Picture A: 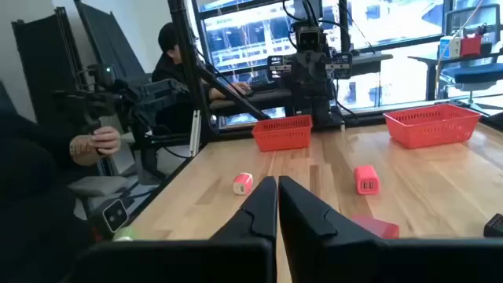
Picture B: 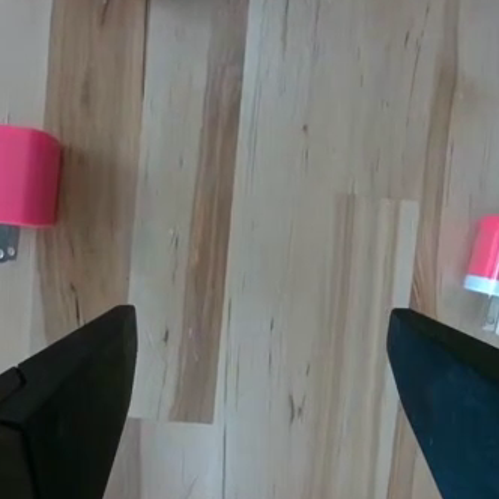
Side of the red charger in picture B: left.
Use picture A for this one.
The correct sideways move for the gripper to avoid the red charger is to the left.
